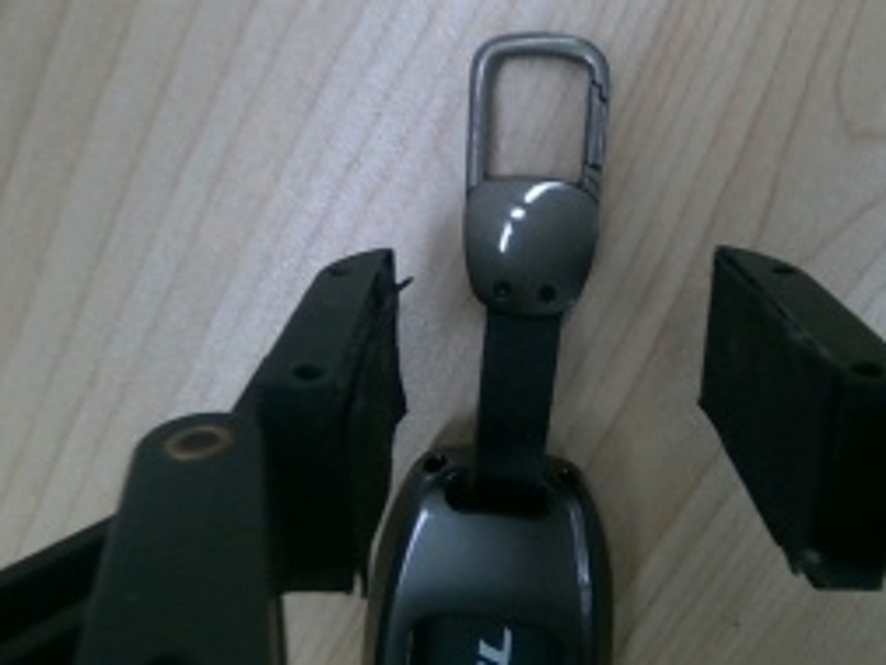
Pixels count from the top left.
- How distant is the dark grey key fob at (488, 596) from the metal carabiner clip at (530, 215) (cm)? Tell me briefly.
- ~5.9 cm
- What would a ruler say the metal carabiner clip at (530, 215) is, lengthwise (cm)? Tell me briefly.
- Somewhere around 4.4 cm.
- How much jaw opening does the metal carabiner clip at (530, 215) require (cm)? Tell me briefly.
- Maybe 2.1 cm.
- The dark grey key fob at (488, 596) is how far from the camera (cm)? Tell me briefly.
- Approximately 11.7 cm.
- The metal carabiner clip at (530, 215) — depth (cm)? Tell me briefly.
- Roughly 11.3 cm from the viewpoint.
